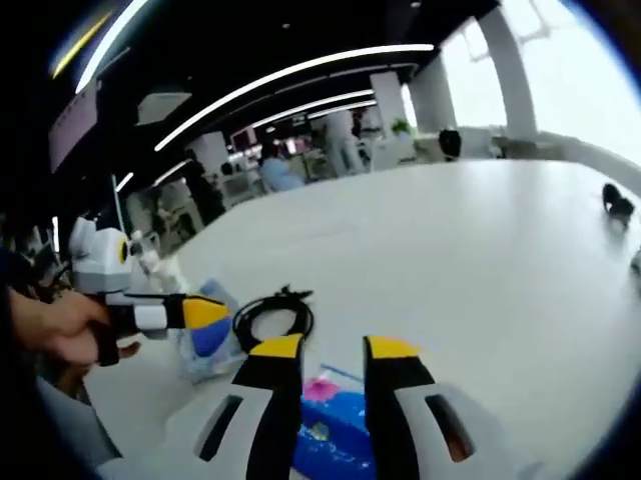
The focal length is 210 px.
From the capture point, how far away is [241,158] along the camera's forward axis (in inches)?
131.34

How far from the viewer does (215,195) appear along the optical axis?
3.107 meters

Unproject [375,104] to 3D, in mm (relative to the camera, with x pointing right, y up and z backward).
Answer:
(1136, 3595, -4552)

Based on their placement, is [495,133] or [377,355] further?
[495,133]

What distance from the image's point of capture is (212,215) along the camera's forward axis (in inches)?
126.53

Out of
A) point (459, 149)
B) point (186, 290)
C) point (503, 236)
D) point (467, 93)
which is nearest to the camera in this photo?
point (503, 236)

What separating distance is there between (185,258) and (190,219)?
392.2 cm

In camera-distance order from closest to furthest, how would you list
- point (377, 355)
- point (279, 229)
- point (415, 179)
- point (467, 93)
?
point (377, 355)
point (279, 229)
point (415, 179)
point (467, 93)

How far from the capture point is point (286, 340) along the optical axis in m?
0.102

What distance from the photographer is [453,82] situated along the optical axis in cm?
265.7

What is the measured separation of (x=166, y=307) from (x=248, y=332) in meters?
0.116

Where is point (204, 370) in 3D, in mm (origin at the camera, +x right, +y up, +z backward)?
(-153, -155, -189)

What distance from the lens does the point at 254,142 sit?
2986 millimetres

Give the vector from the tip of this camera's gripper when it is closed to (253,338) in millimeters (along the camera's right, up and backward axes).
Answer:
(-104, -60, -98)

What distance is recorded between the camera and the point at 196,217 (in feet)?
12.105

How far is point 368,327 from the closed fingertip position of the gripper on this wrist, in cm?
11.1

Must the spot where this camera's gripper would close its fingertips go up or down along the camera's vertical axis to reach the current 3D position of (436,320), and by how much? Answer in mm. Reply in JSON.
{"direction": "down", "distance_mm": 31}

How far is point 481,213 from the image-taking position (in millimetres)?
375

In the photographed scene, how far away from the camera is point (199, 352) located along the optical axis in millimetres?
219

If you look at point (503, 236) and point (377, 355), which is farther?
point (503, 236)

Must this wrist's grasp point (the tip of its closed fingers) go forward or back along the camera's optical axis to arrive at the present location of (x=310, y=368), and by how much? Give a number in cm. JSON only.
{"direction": "forward", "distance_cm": 6.5}

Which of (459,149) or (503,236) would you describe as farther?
(459,149)

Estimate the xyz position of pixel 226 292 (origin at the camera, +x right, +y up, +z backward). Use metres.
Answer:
(-0.181, -0.085, -0.330)

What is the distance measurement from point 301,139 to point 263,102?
2646mm

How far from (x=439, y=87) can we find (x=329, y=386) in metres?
5.281

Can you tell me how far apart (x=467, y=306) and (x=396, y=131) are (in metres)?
3.652

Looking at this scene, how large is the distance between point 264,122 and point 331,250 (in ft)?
18.677
